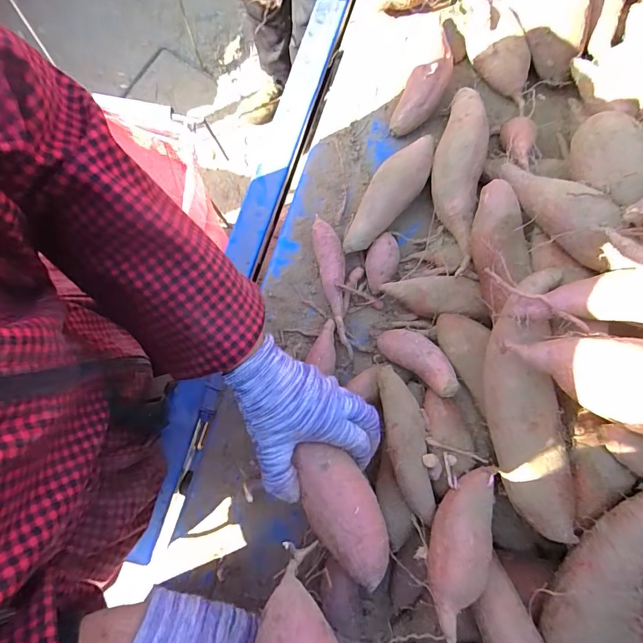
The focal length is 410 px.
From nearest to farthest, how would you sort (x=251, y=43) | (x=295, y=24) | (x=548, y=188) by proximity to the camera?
(x=548, y=188) → (x=295, y=24) → (x=251, y=43)

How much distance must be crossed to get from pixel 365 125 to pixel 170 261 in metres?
0.348

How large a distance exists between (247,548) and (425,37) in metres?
0.660

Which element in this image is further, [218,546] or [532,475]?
[218,546]

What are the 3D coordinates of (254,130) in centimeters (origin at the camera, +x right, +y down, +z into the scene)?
(-23.7, -67.8, 144.6)

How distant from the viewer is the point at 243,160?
147.4 centimetres

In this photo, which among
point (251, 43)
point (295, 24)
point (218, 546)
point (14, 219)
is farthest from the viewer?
point (251, 43)

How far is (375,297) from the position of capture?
47.0 centimetres

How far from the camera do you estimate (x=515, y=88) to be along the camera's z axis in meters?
0.512

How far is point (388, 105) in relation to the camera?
0.515 metres

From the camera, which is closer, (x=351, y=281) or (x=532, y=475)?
(x=532, y=475)

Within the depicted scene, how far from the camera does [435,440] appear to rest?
379mm

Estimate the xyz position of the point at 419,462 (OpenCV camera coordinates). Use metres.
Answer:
(0.090, 0.129, 0.370)

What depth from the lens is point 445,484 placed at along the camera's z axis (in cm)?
37.5

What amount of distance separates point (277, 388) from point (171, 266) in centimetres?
12.1

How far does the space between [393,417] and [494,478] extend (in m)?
0.100

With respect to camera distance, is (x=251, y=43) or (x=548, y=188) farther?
(x=251, y=43)

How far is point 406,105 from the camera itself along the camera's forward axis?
484 mm

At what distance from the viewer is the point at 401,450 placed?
37.2 centimetres

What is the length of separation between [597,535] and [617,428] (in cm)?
8.8

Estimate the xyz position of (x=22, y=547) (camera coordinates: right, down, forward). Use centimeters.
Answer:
(-15.9, 12.0, 21.6)

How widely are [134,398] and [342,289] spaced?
0.249 meters

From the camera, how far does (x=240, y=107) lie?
4.798 feet
